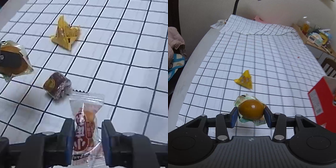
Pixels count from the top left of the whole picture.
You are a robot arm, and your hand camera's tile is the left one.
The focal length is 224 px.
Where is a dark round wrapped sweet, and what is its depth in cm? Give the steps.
Position in the image: (57, 85)
Edge pixels: (49, 95), (66, 77)
Span in pixels = sqrt((66 - 49)^2 + (95 - 77)^2) = 25 px
True span ≈ 3.6 cm
Depth = focal length * true span / span in pixels = 224 * 3.6 / 25 = 32.3 cm
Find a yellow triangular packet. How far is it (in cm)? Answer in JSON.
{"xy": [66, 34], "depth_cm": 38.3}
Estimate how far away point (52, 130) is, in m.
0.295
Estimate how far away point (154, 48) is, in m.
0.361
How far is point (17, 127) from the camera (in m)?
0.308
